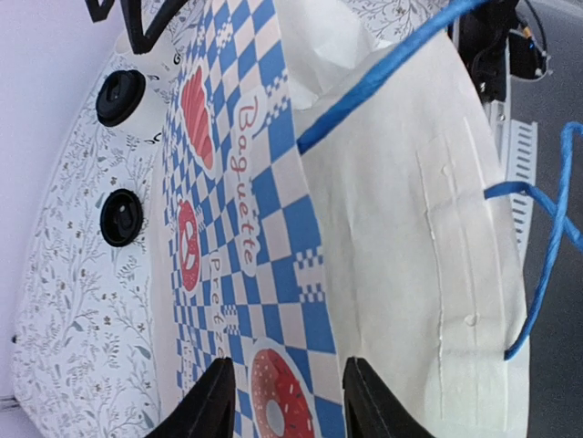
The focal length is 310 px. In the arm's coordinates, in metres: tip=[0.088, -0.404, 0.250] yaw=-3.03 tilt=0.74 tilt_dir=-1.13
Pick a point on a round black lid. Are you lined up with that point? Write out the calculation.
Round black lid: at (122, 213)
Spot straight below the gripper: (354, 316)
Error right in the image ~ -0.348 m
Error up in the image ~ 0.140 m
Image right, in the arm's axes = (cos(yaw), sin(yaw)) = (cos(-3.03), sin(-3.03)) = (-0.994, -0.111)
Image up, in the arm's axes = (-sin(yaw), cos(yaw)) = (0.111, -0.994)
Move = error right * image right + error up * image up = -0.348 * (-0.994, -0.111) + 0.140 * (0.111, -0.994) = (0.361, -0.101) m
Goal = tip + move = (0.088, -0.404) + (0.361, -0.101) = (0.449, -0.505) m
Length of the move = sqrt(0.361**2 + (-0.101)**2) = 0.375 m
Lined up (within 0.02 m)? 0.375 >= 0.02, so no
